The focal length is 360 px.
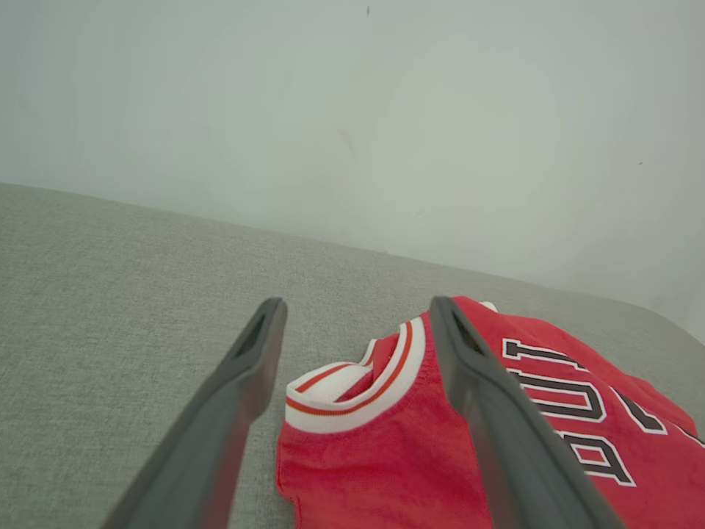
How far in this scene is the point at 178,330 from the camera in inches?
8.52

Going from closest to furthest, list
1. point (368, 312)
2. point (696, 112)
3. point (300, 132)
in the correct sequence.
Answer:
point (368, 312), point (300, 132), point (696, 112)

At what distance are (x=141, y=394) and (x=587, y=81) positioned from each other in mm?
686

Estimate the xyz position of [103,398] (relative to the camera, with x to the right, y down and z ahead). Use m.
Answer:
(-0.118, 0.064, 0.169)

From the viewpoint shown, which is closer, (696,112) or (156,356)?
(156,356)

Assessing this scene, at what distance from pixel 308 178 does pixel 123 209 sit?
27.1 centimetres

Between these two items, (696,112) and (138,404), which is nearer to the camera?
(138,404)

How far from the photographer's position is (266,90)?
472 mm

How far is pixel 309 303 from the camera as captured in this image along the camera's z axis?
0.912ft

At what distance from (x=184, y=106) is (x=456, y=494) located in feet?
1.668

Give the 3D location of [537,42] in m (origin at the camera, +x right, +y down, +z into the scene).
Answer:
(0.263, -0.315, 0.500)

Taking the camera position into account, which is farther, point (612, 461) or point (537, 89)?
point (537, 89)

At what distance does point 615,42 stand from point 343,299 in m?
0.581

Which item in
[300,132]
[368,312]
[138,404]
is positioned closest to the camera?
[138,404]

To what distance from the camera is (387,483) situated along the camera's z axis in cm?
17.0

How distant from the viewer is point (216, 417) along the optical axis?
6.9 cm

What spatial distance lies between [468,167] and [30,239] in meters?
0.558

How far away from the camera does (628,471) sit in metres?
0.205

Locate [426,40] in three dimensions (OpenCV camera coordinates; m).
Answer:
(0.099, -0.300, 0.474)

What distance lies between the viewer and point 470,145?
0.569 meters

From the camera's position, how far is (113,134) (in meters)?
0.466

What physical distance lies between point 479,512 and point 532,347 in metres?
0.106

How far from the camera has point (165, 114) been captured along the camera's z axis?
18.33 inches
